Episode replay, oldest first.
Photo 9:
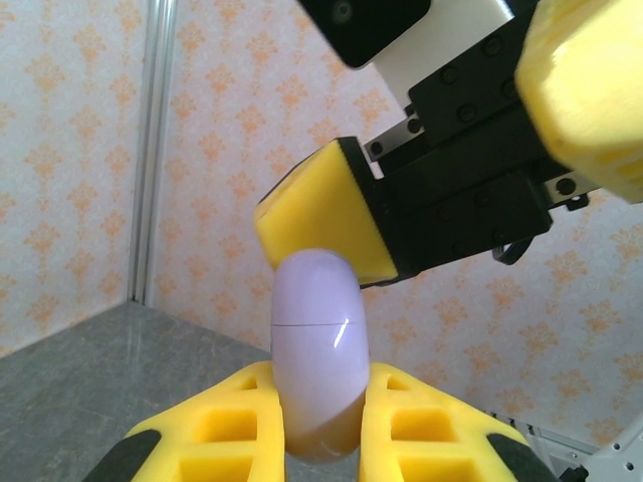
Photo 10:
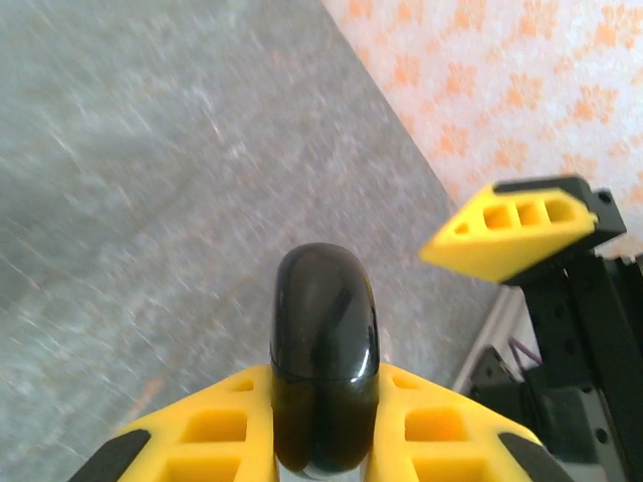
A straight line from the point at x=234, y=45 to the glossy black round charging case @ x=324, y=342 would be 47.1 centimeters long.
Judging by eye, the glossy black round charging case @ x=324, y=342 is 6.6 centimeters from the camera.
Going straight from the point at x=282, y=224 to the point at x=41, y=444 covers 24.5 centimeters.
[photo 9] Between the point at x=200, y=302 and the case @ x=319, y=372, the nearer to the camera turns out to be the case @ x=319, y=372.
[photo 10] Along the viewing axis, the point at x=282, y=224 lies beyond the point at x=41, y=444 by 17.6 centimeters.
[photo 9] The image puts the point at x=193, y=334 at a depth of 73.5 centimeters.
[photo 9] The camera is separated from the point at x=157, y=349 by 66.9 centimeters.
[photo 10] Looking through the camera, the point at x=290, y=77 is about 50.0 centimeters away.
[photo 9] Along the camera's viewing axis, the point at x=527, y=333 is 64.3 centimeters out.
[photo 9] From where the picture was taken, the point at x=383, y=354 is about 72.4 centimeters away.
